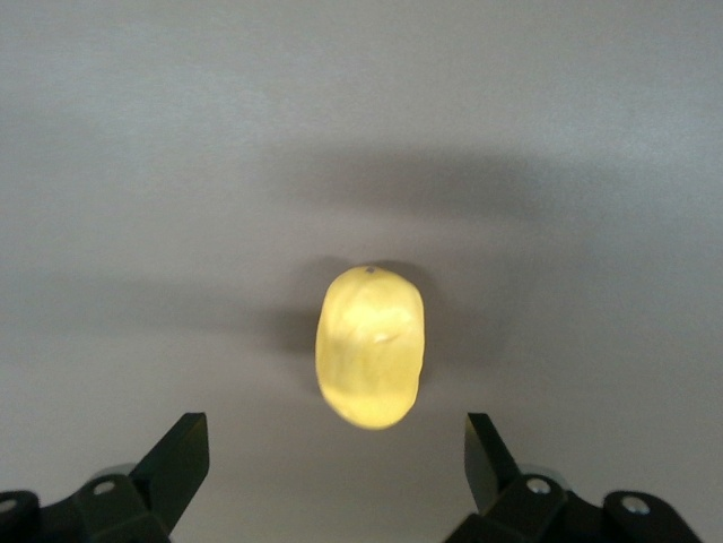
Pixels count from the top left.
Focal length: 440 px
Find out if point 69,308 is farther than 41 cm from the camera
No

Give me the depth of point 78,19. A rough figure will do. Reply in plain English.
In camera coordinates, point 78,19 has a depth of 21 cm.

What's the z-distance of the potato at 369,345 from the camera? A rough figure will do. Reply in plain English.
From the lens, the potato at 369,345 is about 21 cm away.

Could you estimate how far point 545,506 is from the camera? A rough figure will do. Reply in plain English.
By my estimate, point 545,506 is 10 cm from the camera.

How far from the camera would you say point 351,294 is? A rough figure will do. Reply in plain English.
From where the picture was taken, point 351,294 is about 21 cm away.

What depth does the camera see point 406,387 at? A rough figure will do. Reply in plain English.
Point 406,387 sits 22 cm from the camera.

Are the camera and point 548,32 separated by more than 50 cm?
No

